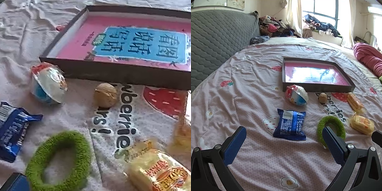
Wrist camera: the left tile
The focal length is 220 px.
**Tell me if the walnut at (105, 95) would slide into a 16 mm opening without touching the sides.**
no

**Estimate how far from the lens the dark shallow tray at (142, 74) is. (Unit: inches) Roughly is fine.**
12 in

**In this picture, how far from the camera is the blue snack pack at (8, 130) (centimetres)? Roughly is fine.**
24 cm

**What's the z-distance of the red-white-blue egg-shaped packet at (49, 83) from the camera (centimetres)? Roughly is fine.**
28 cm

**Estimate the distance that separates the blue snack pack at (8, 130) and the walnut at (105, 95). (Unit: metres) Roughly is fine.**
0.13 m

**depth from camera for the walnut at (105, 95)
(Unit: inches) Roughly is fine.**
11 in

